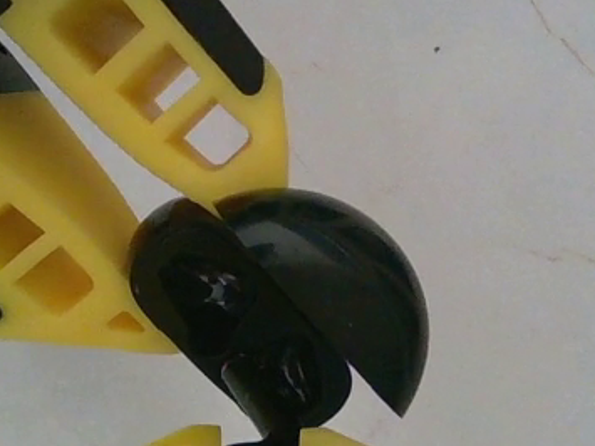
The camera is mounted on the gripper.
viewer distance to the spot at <176, 161> (cm) = 10
range to the spot at <381, 272> (cm) = 10
which farther the spot at <570, 27> vs the spot at <66, 242> = spot at <570, 27>
the spot at <103, 32> or the spot at <500, 56> farther away = spot at <500, 56>
